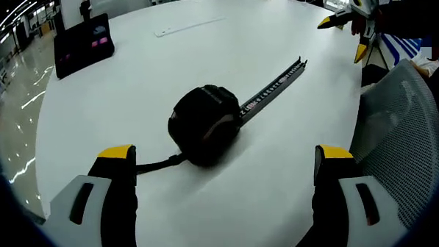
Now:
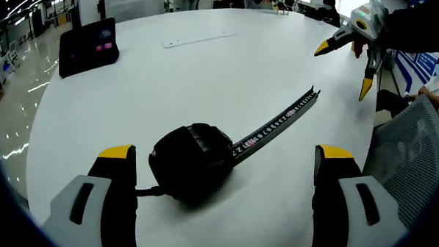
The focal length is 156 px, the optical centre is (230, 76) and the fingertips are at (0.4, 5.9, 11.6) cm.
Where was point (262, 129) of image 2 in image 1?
[260, 94]
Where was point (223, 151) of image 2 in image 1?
[233, 106]
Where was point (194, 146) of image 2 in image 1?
[210, 101]
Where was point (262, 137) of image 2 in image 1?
[260, 101]
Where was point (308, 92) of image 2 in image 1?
[296, 62]
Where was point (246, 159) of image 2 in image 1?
[250, 120]
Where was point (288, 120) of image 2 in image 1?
[281, 86]
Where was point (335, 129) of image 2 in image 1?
[324, 93]
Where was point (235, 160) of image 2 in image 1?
[241, 120]
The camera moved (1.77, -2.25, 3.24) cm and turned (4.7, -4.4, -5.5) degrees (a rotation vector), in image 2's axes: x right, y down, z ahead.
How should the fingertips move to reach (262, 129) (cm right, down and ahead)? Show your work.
Same point in image 1: (260, 94)
Lens distortion: too large to triangulate
Estimated depth ≈ 22.6 cm
Right of the camera ≈ 4.9 cm
Down from the camera ≈ 8.2 cm
From the fingertips = (right, down, depth) - fingertips = (4.9, 8.2, 22.6) - (0.4, 5.9, 11.6) = (4.5, 2.3, 11.0) cm
Between the fingers? no
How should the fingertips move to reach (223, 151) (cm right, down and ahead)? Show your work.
Same point in image 1: (233, 106)
Lens distortion: too large to triangulate
Estimated depth ≈ 12.6 cm
Right of the camera ≈ -0.6 cm
Down from the camera ≈ 6.6 cm
From the fingertips = (right, down, depth) - fingertips = (-0.6, 6.6, 12.6) - (0.4, 5.9, 11.6) = (-1.0, 0.7, 1.0) cm
Between the fingers? maybe
